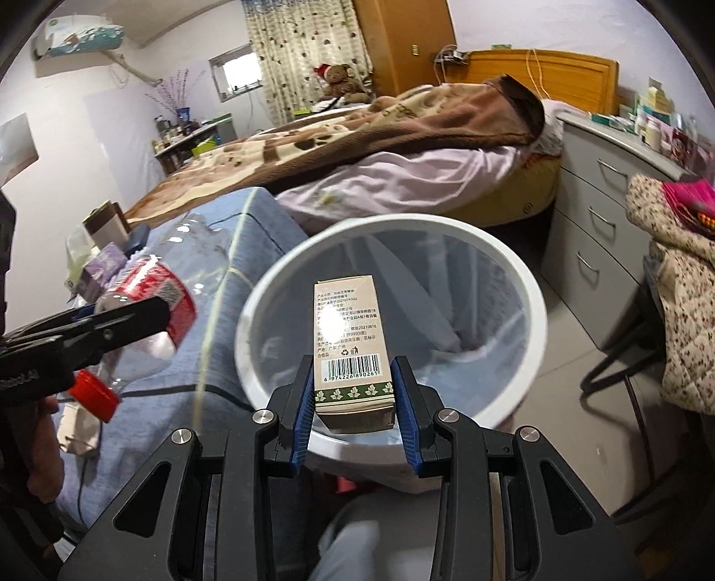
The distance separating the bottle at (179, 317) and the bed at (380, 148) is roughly 621 mm.
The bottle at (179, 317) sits 135 mm from the camera.
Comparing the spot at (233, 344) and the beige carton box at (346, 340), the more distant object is the spot at (233, 344).
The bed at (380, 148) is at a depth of 600 mm.
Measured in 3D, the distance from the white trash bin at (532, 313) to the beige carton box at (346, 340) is 136 mm.
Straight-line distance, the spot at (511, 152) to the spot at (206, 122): 2779 mm.
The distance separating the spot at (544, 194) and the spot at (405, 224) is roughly 662 mm.
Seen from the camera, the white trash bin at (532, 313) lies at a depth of 160 mm.
